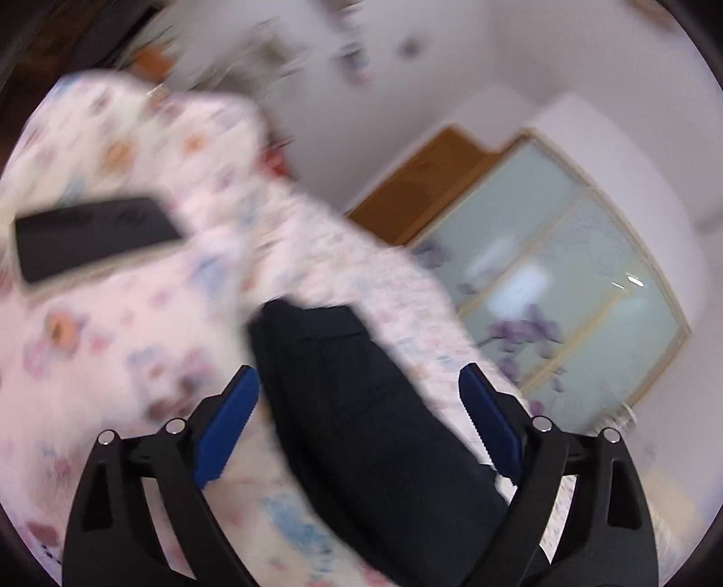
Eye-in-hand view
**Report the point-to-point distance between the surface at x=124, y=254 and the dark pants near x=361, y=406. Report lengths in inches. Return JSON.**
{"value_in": 8}

